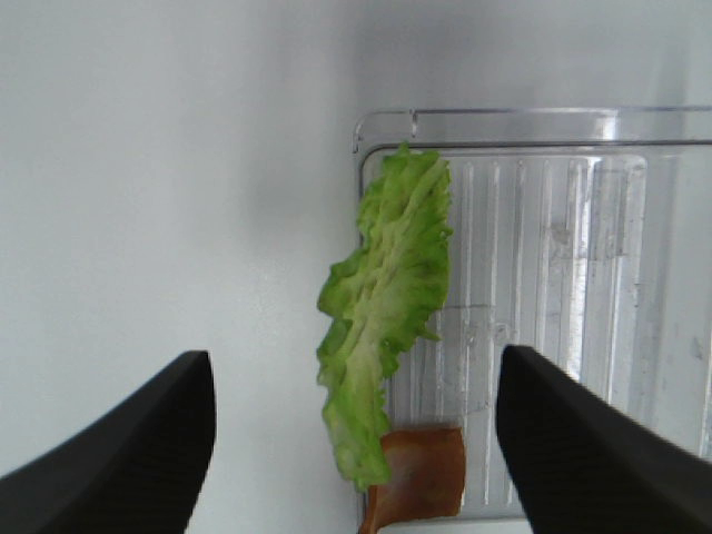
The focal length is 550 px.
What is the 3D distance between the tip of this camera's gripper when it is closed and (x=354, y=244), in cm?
11.9

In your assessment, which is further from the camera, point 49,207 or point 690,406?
point 690,406

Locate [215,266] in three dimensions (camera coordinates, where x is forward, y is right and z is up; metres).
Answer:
(0.233, -0.059, -0.010)

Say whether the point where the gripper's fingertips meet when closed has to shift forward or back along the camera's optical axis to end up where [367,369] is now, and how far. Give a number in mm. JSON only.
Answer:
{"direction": "forward", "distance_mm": 50}

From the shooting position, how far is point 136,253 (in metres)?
0.23

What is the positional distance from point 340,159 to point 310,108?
24 millimetres

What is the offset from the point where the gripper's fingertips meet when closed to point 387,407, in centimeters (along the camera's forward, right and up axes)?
(12.9, 1.5, -4.3)

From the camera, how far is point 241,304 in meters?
0.24

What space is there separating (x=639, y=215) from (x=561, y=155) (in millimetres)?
44

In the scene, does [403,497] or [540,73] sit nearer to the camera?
[540,73]

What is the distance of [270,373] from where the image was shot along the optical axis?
0.24 meters

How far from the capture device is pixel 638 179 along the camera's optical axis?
0.24m

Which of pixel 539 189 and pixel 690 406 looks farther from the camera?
pixel 690 406

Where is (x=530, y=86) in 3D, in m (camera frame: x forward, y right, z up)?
(0.228, 0.073, 0.065)

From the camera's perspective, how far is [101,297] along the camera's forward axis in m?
0.23

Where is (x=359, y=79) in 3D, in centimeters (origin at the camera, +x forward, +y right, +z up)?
(22.3, 0.2, 6.6)

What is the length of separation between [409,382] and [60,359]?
0.15 meters

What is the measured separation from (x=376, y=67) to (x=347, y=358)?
12.6 centimetres

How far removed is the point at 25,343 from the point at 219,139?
120mm

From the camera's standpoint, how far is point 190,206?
22.8 centimetres

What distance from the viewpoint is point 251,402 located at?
24.6cm

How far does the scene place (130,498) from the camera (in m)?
0.08

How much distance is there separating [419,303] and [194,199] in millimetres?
104

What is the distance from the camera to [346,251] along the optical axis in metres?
0.24

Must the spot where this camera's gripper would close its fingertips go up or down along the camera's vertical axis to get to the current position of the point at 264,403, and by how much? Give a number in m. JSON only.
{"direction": "down", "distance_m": 0.040}
